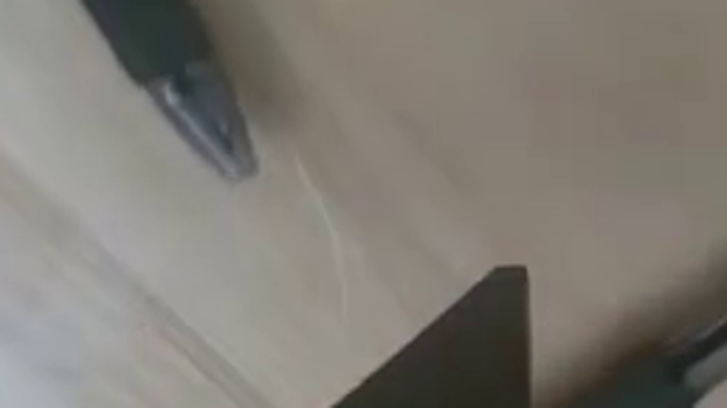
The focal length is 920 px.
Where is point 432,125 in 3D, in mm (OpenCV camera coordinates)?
(9, -11, 121)

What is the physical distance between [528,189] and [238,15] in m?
0.044

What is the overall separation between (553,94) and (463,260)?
1.10 inches

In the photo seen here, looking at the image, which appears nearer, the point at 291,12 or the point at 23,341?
the point at 291,12

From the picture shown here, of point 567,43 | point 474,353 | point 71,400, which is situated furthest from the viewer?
point 71,400

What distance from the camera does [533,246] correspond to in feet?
0.414

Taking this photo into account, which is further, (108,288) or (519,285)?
(108,288)

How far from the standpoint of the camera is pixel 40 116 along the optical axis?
13.4 cm

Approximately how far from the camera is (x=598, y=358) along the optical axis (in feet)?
0.432

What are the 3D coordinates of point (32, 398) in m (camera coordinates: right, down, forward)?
(-0.049, 0.030, 0.157)

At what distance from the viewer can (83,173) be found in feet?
0.448

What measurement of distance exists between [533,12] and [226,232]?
5.4cm

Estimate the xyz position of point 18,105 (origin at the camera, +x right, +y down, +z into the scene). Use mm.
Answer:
(-45, -14, 134)

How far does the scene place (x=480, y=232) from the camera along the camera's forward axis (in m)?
0.127

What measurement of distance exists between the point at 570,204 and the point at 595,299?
0.016 metres

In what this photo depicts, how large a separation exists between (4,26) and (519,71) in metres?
0.067

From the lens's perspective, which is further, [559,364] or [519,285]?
[559,364]

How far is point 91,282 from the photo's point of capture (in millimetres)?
144

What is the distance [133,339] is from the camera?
0.148 m

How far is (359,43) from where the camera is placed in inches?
4.67

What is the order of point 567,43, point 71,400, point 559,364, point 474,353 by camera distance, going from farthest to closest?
point 71,400
point 559,364
point 567,43
point 474,353

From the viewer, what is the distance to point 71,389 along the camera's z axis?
0.507ft

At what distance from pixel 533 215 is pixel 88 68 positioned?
0.062 meters
